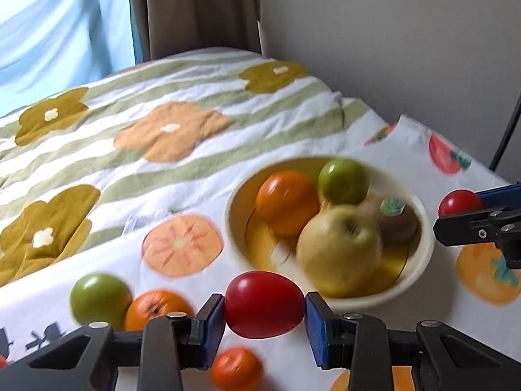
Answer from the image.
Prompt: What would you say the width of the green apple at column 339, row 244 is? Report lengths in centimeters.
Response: 7.2 cm

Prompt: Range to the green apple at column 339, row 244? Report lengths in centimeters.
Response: 26.8 cm

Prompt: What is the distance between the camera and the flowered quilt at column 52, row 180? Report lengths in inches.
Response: 28.8 in

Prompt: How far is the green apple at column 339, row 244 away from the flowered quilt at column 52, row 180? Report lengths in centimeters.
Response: 73.5 cm

